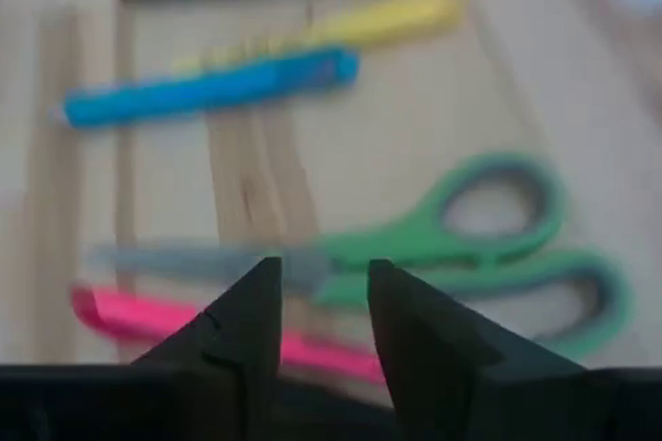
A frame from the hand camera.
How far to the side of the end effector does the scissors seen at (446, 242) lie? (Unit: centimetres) right: 4.6 cm
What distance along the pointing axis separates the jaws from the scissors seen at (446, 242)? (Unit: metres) 0.042 m
